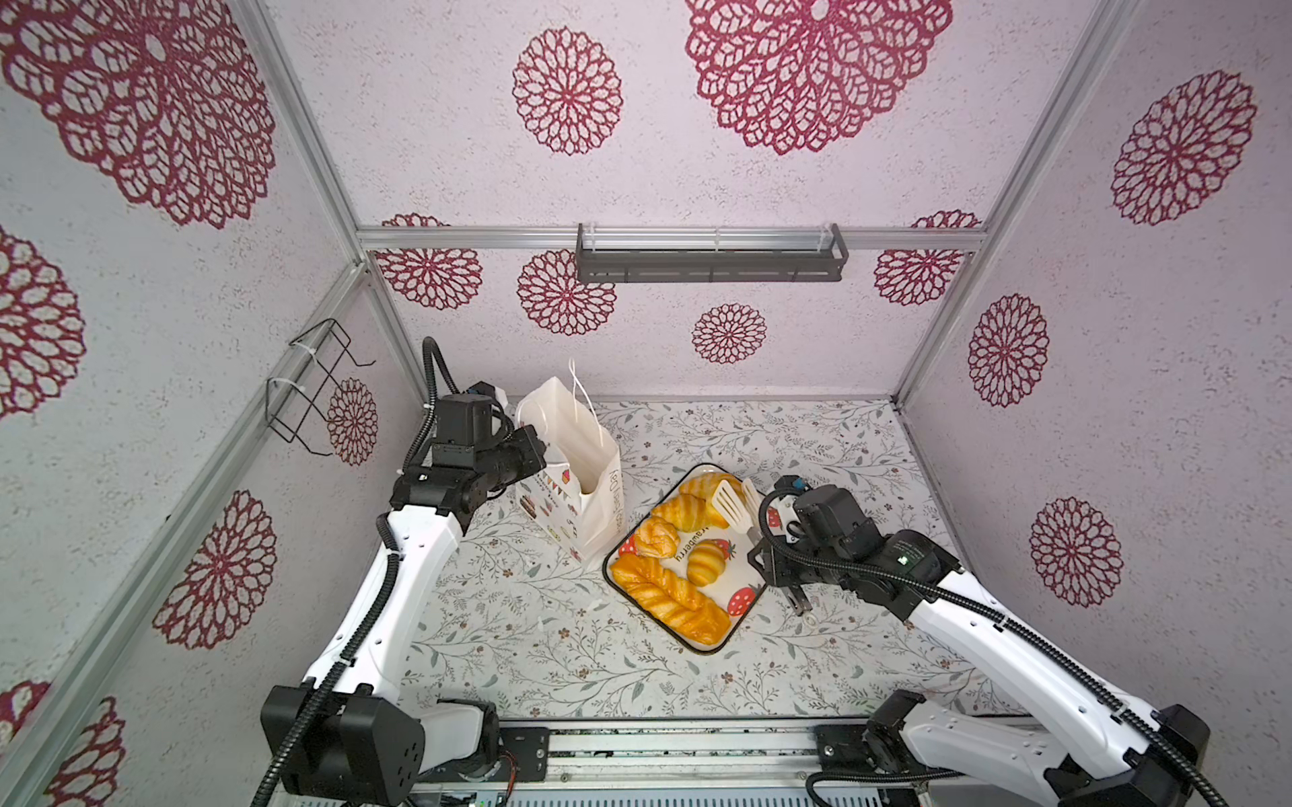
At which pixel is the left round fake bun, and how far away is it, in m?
(657, 537), 0.951 m
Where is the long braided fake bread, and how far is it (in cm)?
(673, 600), 88.0 cm
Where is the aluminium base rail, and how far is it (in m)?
(541, 764), 0.745 m
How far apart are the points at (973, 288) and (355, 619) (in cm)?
118.5
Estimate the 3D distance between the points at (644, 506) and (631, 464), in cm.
11.2
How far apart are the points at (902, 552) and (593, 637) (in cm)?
55.0
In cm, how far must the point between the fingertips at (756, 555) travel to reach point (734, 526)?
5.6
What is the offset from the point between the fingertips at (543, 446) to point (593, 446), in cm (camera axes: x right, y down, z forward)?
6.9, 0.0, 10.9
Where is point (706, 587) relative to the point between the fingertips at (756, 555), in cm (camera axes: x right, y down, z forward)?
-5.8, 9.2, 15.5
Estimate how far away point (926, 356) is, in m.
1.16
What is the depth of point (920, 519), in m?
1.03
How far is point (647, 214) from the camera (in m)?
0.93
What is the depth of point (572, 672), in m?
0.84
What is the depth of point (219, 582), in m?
0.67
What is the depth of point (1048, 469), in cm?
85.1
